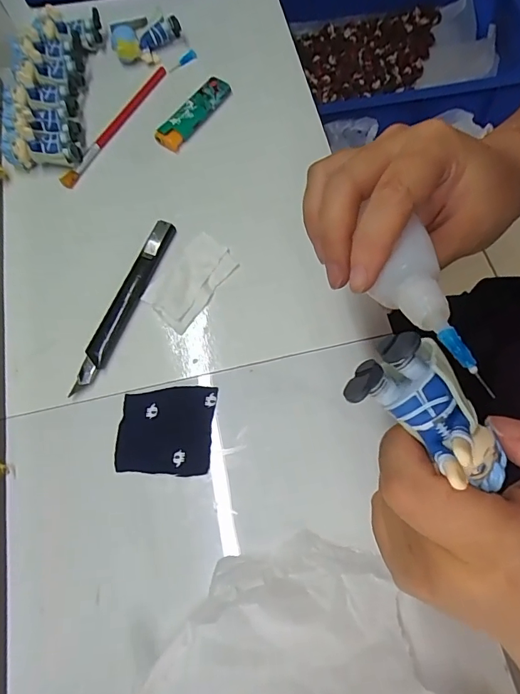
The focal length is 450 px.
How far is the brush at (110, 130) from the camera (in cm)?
39.2
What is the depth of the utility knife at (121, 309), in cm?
32.0
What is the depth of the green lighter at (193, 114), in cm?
38.9
